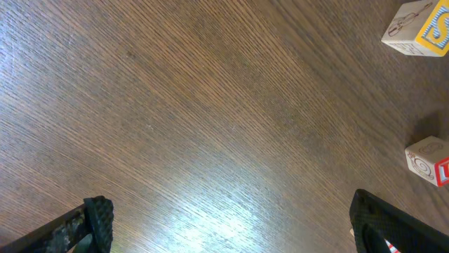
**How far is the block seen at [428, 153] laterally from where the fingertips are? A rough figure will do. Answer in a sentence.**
For the fingers to line up with the block seen at [428, 153], the hand should shift 8 in to the right.

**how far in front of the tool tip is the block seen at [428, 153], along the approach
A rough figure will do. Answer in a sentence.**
The approach-axis offset between the TCP and the block seen at [428, 153] is 4 in.

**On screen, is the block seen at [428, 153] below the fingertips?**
No.

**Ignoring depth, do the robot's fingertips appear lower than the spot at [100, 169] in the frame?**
Yes.

